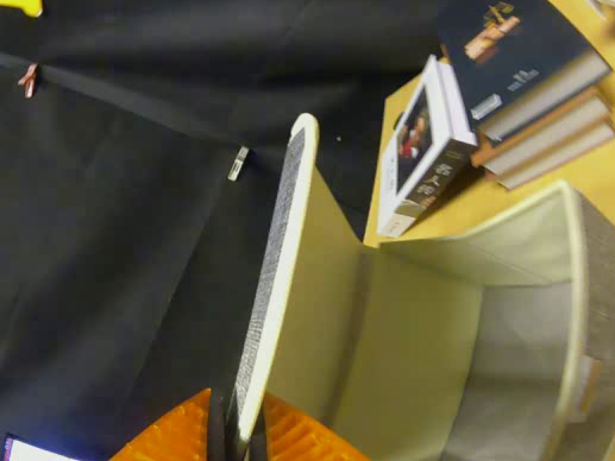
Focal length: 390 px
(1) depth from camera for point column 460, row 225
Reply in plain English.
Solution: The camera sees point column 460, row 225 at a depth of 50.4 centimetres.
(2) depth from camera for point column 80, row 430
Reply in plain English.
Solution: The camera sees point column 80, row 430 at a depth of 75.2 centimetres.
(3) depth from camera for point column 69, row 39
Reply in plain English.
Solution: The camera sees point column 69, row 39 at a depth of 74.8 centimetres.
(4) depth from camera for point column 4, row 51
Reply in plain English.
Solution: The camera sees point column 4, row 51 at a depth of 77.6 centimetres.
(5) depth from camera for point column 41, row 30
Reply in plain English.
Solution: The camera sees point column 41, row 30 at a depth of 71.5 centimetres.
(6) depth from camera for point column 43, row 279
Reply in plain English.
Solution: The camera sees point column 43, row 279 at a depth of 80.0 centimetres.
